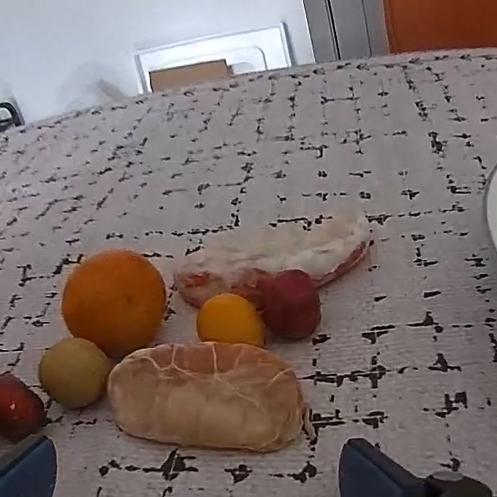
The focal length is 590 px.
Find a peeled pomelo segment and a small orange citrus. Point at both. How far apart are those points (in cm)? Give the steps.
Peeled pomelo segment: pixel (238, 260), depth ≈ 23.9 cm
Small orange citrus: pixel (115, 292), depth ≈ 22.4 cm
Gap across the image ≈ 5.0 cm
Depth gap = 23.9 - 22.4 = 1.5 cm
Distance = √(gap across the image² + depth gap²) = √(5.0² + 1.5²) = 5.2 cm
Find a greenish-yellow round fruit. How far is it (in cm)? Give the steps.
Position in the image: (76, 367)
Opposite edges: (50, 348), (100, 397)
Apparent span = √((100 - 50)² + (397 - 348)²) = 70 px
True span ≈ 2.6 cm
Distance = focal length · true span / apparent span = 590 · 2.6 / 70 = 21.9 cm
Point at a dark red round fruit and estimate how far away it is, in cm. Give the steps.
Position in the image: (290, 295)
Opposite edges: (289, 270), (293, 339)
Apparent span = √((293 - 289)² + (339 - 270)²) = 69 px
True span ≈ 2.5 cm
Distance = focal length · true span / apparent span = 590 · 2.5 / 69 = 21.4 cm
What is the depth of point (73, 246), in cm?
30.6
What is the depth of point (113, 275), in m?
0.227
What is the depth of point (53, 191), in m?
0.389
